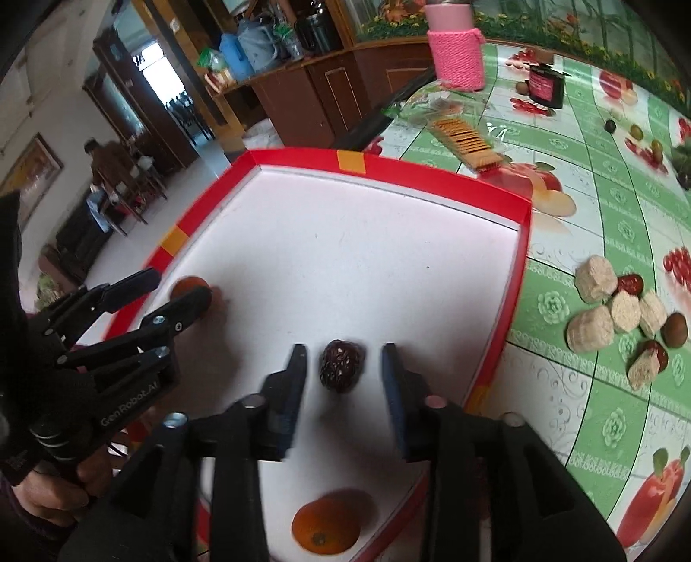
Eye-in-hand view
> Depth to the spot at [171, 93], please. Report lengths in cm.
257.2 cm.
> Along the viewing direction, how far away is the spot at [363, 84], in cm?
106.4 cm.
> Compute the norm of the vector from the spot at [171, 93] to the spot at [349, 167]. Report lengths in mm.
4477 mm.
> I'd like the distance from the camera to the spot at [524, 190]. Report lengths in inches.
6.6 in.
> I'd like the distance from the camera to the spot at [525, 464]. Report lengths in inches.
1.7 in.
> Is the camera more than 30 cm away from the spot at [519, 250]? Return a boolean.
False
